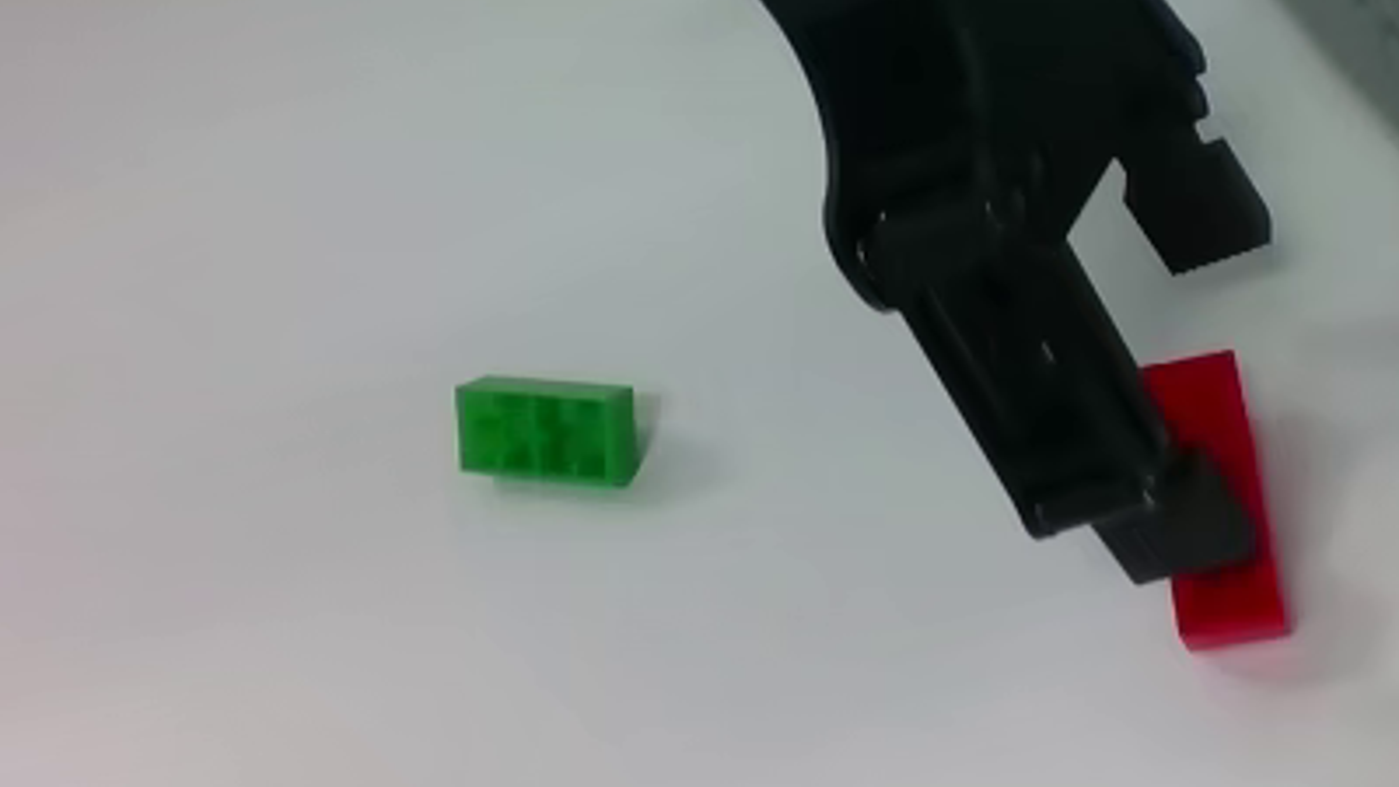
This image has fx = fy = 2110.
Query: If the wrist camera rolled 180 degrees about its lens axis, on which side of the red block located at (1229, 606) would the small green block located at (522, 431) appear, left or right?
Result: Right
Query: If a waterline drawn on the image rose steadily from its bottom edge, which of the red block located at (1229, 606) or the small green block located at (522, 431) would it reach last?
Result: The small green block
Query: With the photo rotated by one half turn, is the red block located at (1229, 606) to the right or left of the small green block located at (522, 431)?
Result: Left
